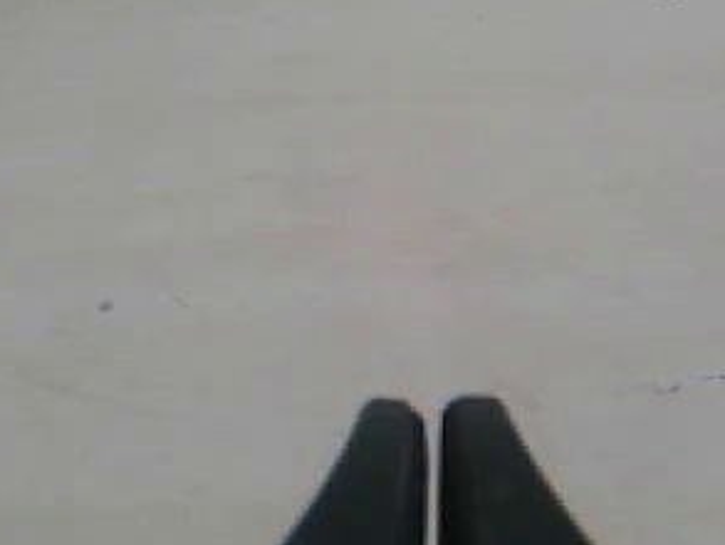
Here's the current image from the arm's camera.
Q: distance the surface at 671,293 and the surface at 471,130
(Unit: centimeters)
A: About 11.0 cm, straight-line.
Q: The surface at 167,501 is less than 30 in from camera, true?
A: yes
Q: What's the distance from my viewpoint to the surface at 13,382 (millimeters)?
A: It's 376 mm away.
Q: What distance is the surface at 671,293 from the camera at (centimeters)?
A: About 36.7 cm from the camera.
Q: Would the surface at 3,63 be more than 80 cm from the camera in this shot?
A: no
